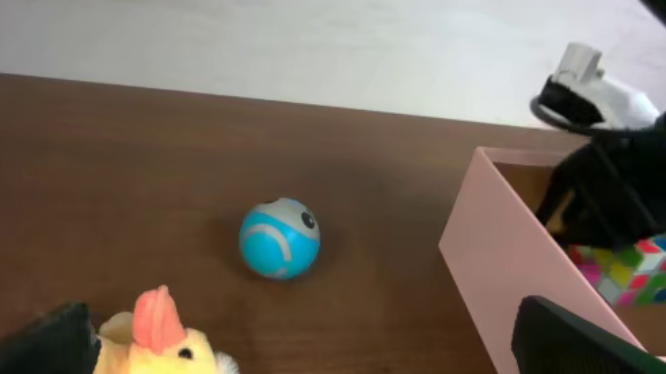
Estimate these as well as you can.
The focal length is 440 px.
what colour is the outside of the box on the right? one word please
pink
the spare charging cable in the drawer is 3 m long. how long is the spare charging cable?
the spare charging cable is 3 m long.
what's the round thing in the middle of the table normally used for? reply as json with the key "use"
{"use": "playing"}
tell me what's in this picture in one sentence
a robot's wrist view of a dark brown table with a ball, a yellow plush toy and a pink box, with a black robotic gripper reaching into the box.
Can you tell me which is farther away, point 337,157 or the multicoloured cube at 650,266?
Point 337,157.
